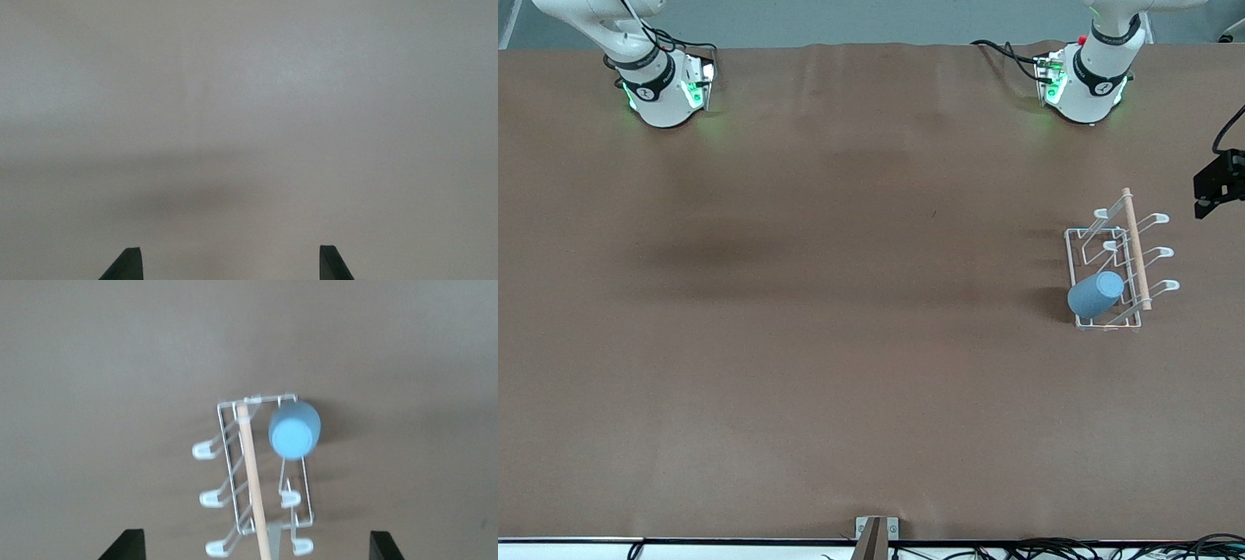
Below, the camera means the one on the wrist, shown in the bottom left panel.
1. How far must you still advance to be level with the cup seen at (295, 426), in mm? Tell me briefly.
325 millimeters in the pointing direction.
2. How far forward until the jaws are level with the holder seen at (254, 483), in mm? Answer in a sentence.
It's 316 millimeters.
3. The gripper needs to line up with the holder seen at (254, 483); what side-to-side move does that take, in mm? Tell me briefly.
Something like 23 millimeters left.
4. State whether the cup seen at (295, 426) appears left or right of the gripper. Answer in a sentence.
For the cup seen at (295, 426), it's right.
